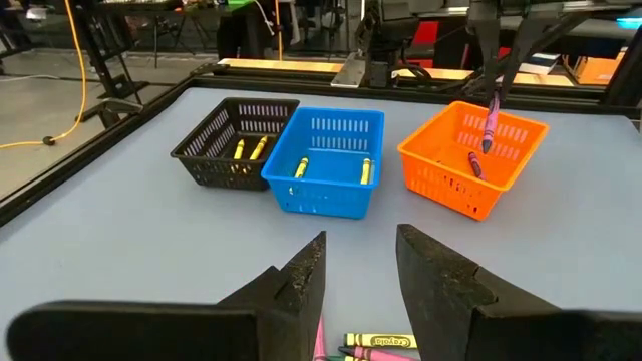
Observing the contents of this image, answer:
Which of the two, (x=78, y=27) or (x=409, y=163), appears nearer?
(x=409, y=163)

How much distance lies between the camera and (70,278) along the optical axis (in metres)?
0.29

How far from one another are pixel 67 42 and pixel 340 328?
444.7 centimetres

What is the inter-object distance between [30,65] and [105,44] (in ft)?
5.10

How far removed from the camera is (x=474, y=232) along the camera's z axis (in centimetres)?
32.2

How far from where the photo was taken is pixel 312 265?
75mm

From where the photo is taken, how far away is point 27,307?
0.898 ft

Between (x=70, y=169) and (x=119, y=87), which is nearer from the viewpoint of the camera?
(x=70, y=169)

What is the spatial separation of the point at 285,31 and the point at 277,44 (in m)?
0.13

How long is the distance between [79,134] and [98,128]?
11.8cm

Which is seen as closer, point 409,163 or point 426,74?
point 409,163

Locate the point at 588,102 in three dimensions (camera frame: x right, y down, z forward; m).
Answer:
(0.410, -0.125, 0.498)

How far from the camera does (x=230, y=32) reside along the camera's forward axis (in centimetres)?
211.3

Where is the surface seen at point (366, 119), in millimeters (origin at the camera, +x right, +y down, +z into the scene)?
(55, -81, 413)

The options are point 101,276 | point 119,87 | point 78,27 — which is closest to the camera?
point 101,276

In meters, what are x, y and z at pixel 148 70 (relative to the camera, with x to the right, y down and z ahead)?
(-1.695, -1.094, 3.125)

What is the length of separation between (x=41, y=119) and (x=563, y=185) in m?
3.13

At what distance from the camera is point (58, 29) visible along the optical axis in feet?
10.89

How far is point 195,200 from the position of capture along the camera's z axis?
0.38 metres

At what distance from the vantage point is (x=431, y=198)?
35.6cm

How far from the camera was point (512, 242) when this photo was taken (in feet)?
1.02

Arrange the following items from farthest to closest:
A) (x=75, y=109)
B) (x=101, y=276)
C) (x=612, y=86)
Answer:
(x=75, y=109) → (x=612, y=86) → (x=101, y=276)

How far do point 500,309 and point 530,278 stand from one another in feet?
0.91
